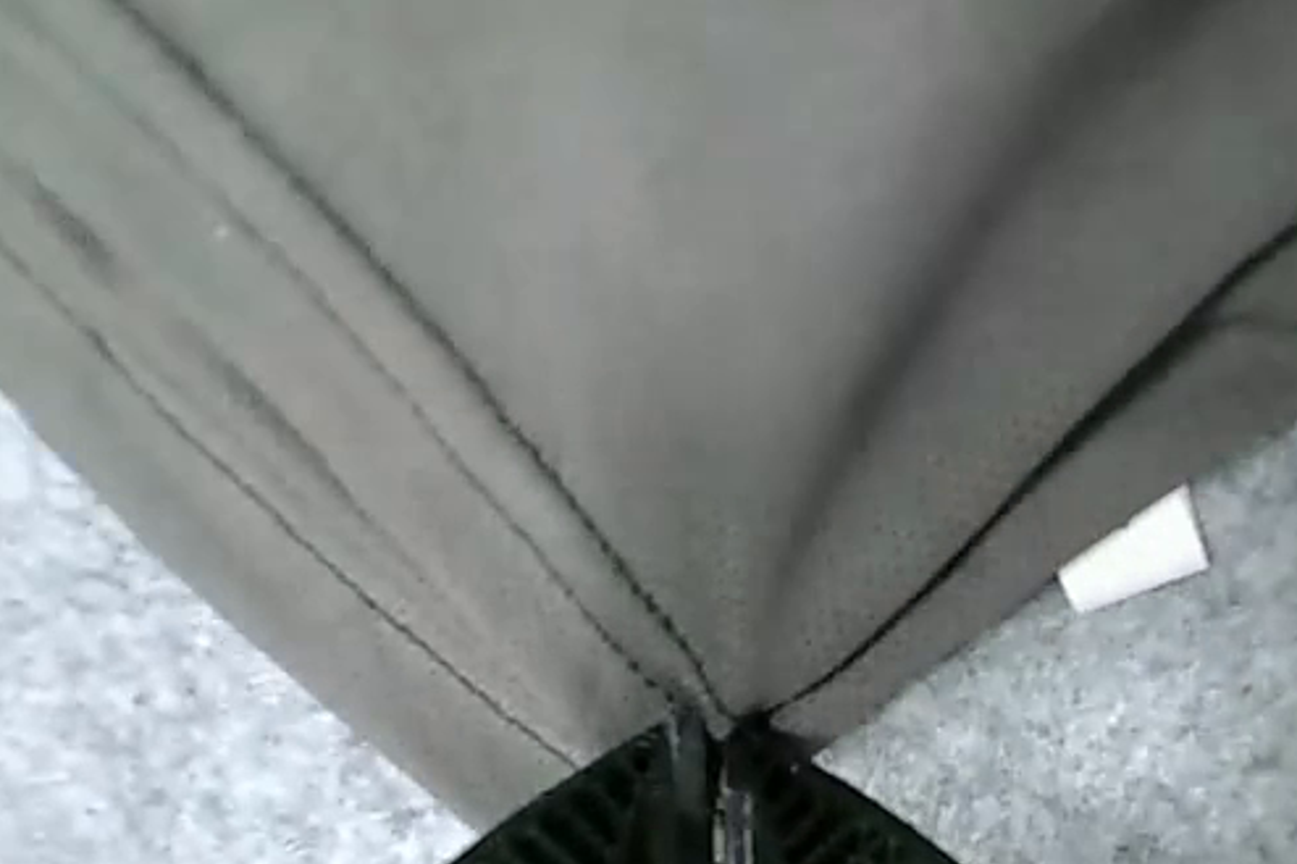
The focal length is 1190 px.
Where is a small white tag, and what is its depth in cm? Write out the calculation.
Pixel: (1132, 552)
Edge pixels: (1058, 579), (1198, 526)
Size in pixels = √((1198 − 1058)² + (579 − 526)²) = 150 px
True size ≈ 1.5 cm
Distance from the camera = focal length × true size ÷ size in pixels = 1190 × 1.5 ÷ 150 = 11.9 cm
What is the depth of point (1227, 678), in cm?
11.9
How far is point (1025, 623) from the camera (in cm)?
12.0
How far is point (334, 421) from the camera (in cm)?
13.4
